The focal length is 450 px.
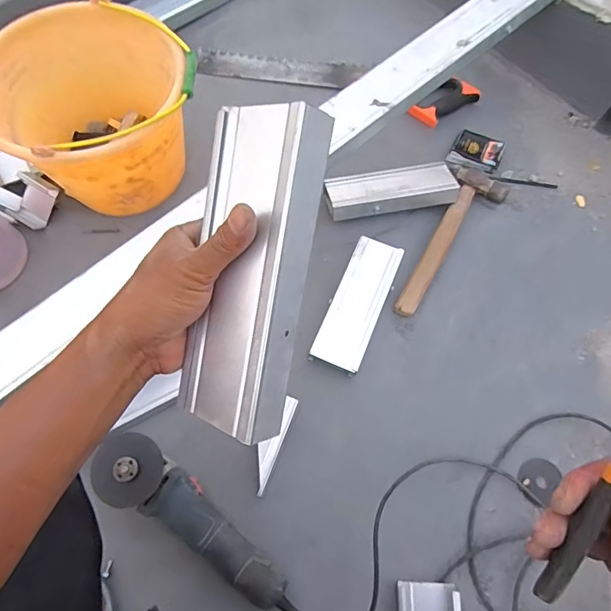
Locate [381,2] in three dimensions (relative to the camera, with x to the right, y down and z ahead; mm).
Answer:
(172, -688, 1028)

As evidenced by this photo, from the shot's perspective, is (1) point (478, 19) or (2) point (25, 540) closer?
(2) point (25, 540)

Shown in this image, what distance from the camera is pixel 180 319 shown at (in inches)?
11.90

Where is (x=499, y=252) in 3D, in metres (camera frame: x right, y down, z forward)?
(0.336, -0.091, 0.781)

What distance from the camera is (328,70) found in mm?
950

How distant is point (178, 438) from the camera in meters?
0.667

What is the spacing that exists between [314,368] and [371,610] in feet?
1.053

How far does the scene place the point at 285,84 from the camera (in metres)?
0.922

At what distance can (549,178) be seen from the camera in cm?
84.4

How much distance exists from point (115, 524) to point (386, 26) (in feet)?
3.637

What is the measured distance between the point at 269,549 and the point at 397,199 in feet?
1.888

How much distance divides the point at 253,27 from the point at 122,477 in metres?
0.951

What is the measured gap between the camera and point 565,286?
76.6cm

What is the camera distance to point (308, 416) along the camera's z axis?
0.684 meters

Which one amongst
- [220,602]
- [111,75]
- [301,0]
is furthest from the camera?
[301,0]

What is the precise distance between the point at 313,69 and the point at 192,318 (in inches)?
32.44

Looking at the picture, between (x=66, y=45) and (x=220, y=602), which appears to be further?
(x=66, y=45)

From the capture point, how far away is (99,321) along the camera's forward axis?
29.5cm

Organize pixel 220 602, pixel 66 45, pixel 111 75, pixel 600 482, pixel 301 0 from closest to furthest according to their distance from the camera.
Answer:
pixel 600 482 < pixel 220 602 < pixel 66 45 < pixel 111 75 < pixel 301 0

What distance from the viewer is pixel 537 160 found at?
2.815 feet

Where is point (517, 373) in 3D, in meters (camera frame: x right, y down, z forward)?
(0.336, 0.108, 0.716)

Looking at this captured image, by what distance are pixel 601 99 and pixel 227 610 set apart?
1.067 meters

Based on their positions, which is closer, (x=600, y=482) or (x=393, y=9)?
(x=600, y=482)
